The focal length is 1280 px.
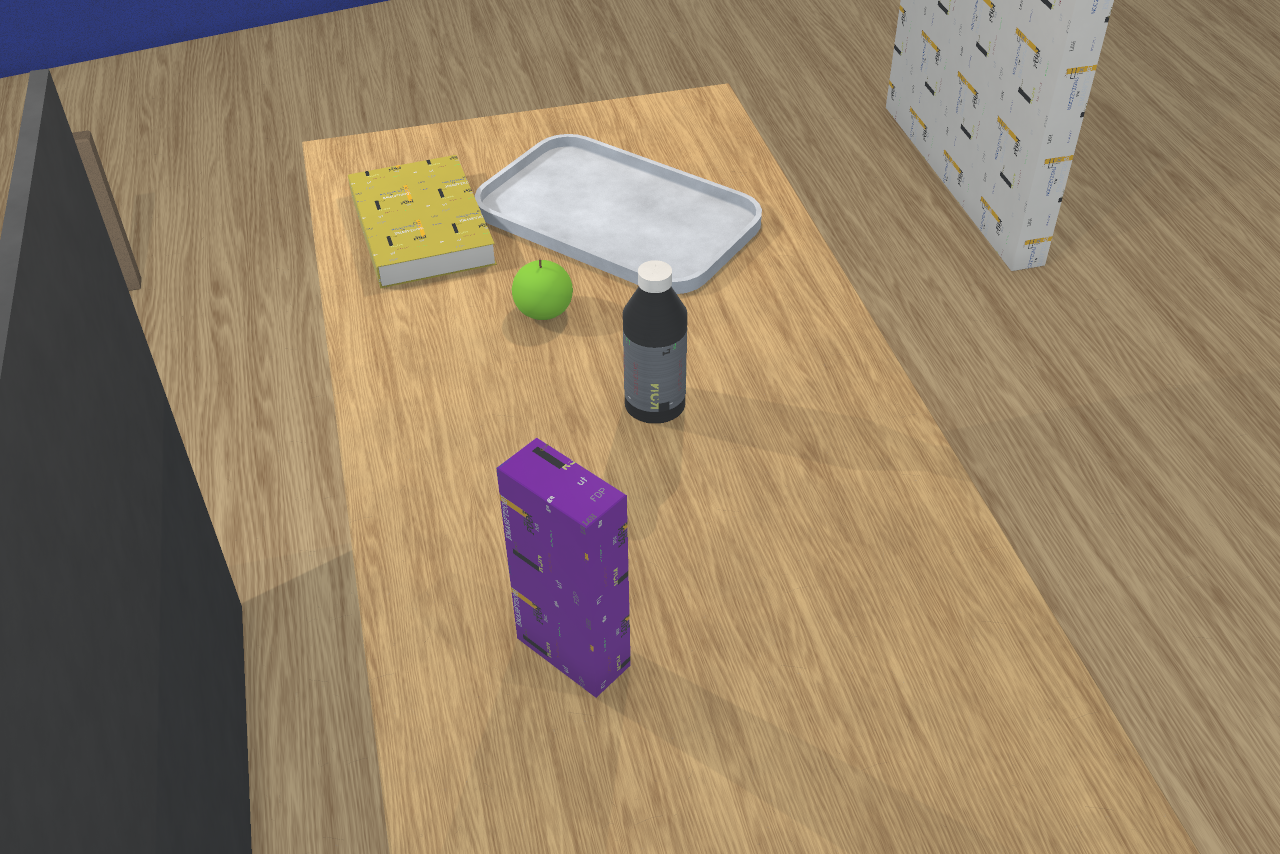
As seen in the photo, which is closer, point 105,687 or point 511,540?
point 511,540

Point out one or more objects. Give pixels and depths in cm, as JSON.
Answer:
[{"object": "tray", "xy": [619, 210], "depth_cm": 145.1}, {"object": "bottle", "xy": [655, 347], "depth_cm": 113.9}]

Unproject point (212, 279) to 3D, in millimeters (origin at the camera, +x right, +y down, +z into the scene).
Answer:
(-918, -317, 2757)

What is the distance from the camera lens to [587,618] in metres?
0.92

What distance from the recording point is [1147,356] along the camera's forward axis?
2550 mm

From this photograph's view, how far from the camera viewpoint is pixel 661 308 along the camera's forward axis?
112.3 cm

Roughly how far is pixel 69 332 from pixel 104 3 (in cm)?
244.5

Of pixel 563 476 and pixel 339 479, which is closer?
pixel 563 476

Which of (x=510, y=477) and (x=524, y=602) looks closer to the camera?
(x=510, y=477)

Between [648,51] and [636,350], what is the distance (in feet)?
8.23

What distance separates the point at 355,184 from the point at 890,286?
1530mm

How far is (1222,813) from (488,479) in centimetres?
128.6

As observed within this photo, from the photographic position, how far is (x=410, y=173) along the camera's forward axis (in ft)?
4.80

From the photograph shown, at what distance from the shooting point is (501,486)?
90.0 centimetres

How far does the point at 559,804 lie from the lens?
92.1 cm

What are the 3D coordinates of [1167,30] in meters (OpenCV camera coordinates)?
(1.452, -1.091, 3.531)

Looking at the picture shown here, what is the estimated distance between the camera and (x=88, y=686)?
115.6 centimetres

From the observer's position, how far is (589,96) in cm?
330.1
